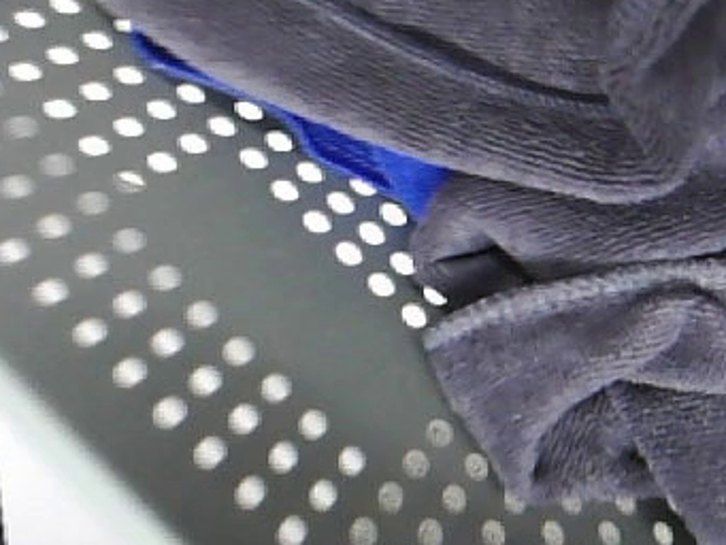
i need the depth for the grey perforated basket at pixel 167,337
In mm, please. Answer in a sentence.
The grey perforated basket at pixel 167,337 has a depth from the camera of 201 mm.

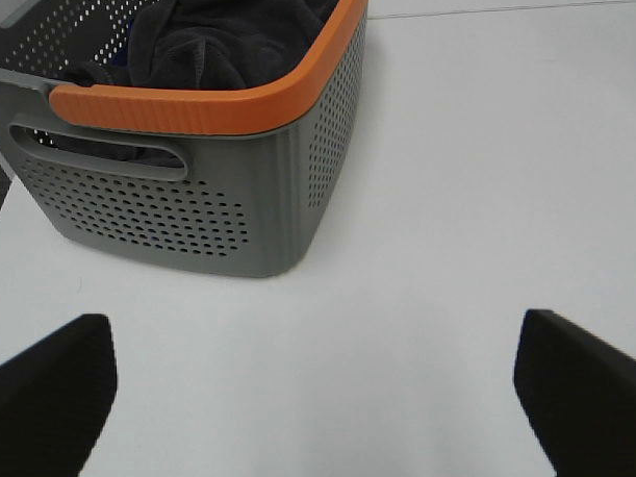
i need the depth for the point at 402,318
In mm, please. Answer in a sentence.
The point at 402,318 has a depth from the camera of 404 mm.

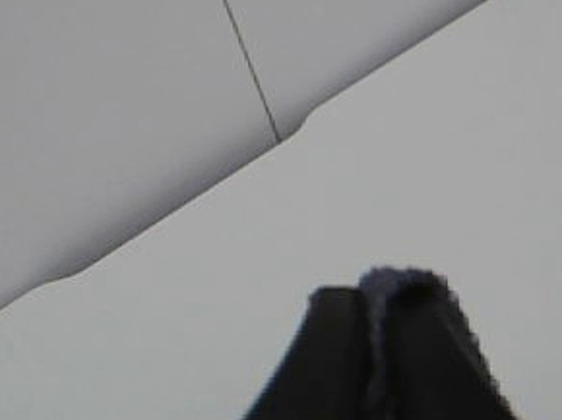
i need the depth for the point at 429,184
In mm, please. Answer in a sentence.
The point at 429,184 has a depth from the camera of 1075 mm.

